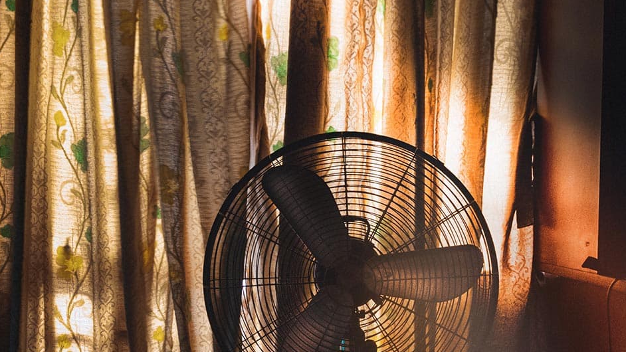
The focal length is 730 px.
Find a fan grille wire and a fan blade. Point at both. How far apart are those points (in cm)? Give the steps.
Fan grille wire: pixel (288, 277), depth ≈ 112.6 cm
Fan blade: pixel (424, 273), depth ≈ 107.2 cm
Difference in the image plane ≈ 20.0 cm
Depth difference = 112.6 − 107.2 = 5.4 cm
Distance = √(difference in the image plane² + depth difference²) = √(20.0² + 5.4²) = 20.7 cm
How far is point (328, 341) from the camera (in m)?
1.082
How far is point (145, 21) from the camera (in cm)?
143.7
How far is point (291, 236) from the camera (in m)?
1.126
